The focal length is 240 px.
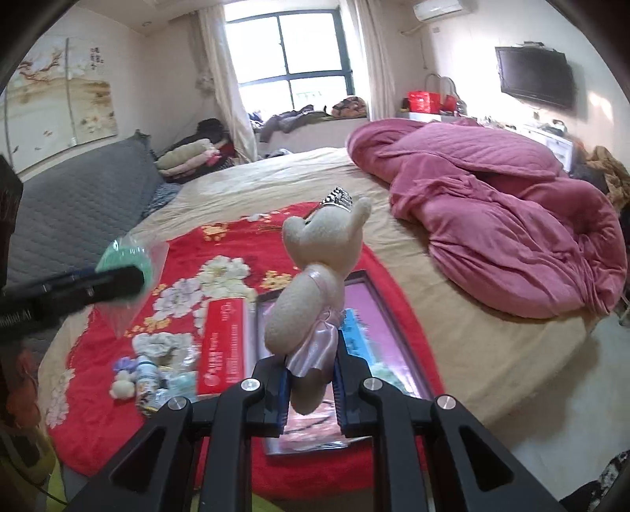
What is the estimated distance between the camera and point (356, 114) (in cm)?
254.2

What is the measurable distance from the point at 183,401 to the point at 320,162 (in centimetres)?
151.3

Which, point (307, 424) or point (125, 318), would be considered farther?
point (307, 424)

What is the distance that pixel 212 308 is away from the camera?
0.37m

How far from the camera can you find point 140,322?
19.39 inches

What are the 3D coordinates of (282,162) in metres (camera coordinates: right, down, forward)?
(-0.212, -0.795, 1.555)

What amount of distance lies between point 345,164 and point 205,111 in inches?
83.98

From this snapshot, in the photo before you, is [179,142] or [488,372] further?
[179,142]

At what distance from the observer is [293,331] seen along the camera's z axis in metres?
0.09

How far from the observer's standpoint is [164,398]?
288 millimetres

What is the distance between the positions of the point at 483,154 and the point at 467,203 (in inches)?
12.93

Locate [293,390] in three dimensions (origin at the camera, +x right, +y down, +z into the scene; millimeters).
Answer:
(-8, 47, 92)

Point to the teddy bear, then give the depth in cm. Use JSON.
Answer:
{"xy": [315, 283], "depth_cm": 9.9}

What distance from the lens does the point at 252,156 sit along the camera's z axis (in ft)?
7.35

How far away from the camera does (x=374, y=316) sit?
41.7 cm

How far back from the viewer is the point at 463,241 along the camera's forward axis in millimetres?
412

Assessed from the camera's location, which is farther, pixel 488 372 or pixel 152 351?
pixel 152 351

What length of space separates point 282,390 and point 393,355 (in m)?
0.32
